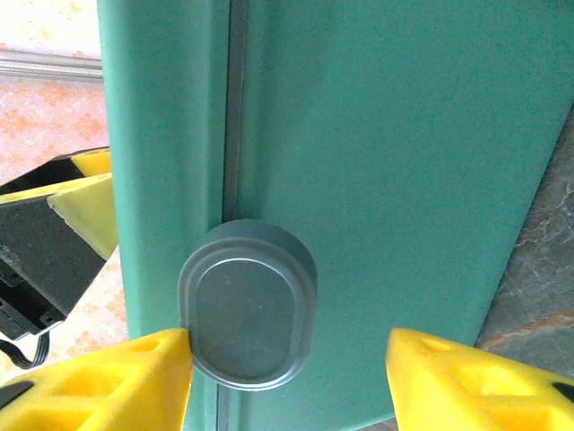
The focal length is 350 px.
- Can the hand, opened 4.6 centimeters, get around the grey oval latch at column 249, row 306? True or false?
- True.
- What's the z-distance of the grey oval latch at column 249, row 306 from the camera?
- 3.2 inches.
